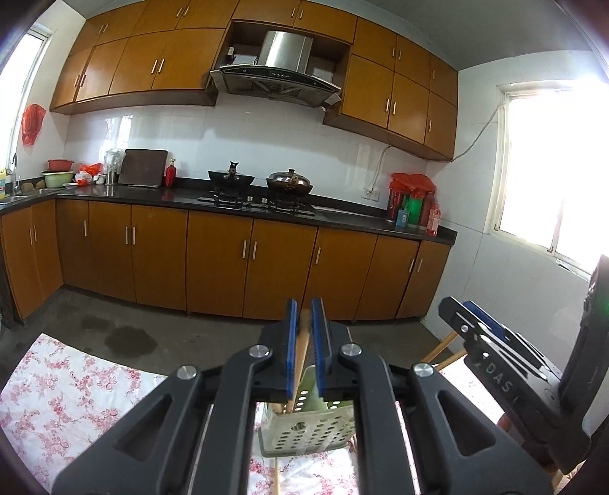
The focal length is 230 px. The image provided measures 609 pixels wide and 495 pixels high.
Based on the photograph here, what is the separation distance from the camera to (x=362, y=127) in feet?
5.096

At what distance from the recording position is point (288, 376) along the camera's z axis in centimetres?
6.9

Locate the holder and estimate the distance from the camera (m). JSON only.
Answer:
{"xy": [305, 430], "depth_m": 0.201}

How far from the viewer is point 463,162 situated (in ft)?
4.960

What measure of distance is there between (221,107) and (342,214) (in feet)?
4.172

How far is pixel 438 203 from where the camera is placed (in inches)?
71.82

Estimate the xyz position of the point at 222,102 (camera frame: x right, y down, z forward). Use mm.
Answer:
(-623, -1132, 1485)

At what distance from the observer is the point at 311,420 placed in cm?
19.0

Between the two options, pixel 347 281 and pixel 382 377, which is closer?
pixel 382 377

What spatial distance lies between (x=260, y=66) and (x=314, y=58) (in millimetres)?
747

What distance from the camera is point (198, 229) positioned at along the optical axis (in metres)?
1.206

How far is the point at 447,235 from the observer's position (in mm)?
1655

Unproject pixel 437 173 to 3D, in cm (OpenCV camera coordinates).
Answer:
(124.8, -70.0, 183.7)

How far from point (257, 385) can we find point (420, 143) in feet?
6.364

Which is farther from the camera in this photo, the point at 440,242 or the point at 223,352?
the point at 440,242

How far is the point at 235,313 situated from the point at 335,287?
67.8 centimetres

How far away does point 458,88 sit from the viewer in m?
1.427

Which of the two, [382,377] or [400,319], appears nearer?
[382,377]
